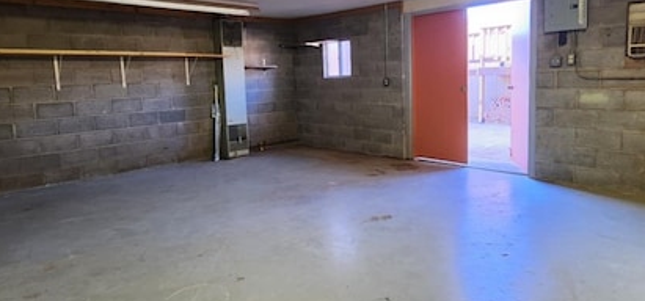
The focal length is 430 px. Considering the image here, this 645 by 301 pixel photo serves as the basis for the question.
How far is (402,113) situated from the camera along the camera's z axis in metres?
5.89

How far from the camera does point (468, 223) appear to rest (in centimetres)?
335

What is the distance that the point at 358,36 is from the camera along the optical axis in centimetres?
627

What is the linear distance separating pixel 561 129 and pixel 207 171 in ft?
13.9

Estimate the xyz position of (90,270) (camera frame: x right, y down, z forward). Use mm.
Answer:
(-1476, 758, 2885)

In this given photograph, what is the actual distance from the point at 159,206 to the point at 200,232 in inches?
38.2

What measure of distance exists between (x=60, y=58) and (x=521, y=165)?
570 centimetres

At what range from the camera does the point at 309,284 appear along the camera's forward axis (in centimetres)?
254

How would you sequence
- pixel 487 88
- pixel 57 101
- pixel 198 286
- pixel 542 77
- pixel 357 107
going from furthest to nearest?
1. pixel 487 88
2. pixel 357 107
3. pixel 57 101
4. pixel 542 77
5. pixel 198 286

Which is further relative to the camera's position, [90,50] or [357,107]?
[357,107]

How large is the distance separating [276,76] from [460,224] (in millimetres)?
4845

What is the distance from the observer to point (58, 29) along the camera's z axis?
513cm

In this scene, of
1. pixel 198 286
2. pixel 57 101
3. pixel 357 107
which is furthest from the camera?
pixel 357 107

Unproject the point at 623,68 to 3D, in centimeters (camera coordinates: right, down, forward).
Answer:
(281, -77, 376)

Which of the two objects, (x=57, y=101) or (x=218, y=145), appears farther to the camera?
(x=218, y=145)

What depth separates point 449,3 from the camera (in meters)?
5.06

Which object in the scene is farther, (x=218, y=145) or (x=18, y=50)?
(x=218, y=145)

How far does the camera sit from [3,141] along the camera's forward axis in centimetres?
492

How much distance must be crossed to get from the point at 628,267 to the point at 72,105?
5754mm

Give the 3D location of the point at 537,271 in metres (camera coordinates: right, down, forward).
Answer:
(1.28, 0.72, 2.52)

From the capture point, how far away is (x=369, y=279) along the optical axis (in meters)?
2.55

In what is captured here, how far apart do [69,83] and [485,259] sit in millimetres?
5048

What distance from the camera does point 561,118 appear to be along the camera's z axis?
14.1 feet
